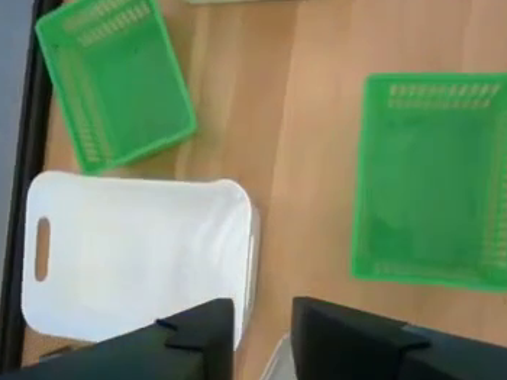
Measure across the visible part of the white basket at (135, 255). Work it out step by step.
Physical size ~ 21.0 cm
Edges: (24, 254), (256, 265)
Size in pixels = sqrt((256 - 24)**2 + (265 - 254)**2) = 232 px
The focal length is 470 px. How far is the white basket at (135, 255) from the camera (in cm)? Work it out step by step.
Distance from the camera = focal length * physical size / size in pixels = 470 * 21.0 / 232 = 42.5 cm
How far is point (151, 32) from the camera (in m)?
0.418
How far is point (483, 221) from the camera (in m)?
0.358
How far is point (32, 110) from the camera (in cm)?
43.8
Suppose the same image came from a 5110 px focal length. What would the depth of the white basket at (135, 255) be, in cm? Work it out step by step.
Distance from the camera = focal length * physical size / size in pixels = 5110 * 21.0 / 232 = 462.5 cm
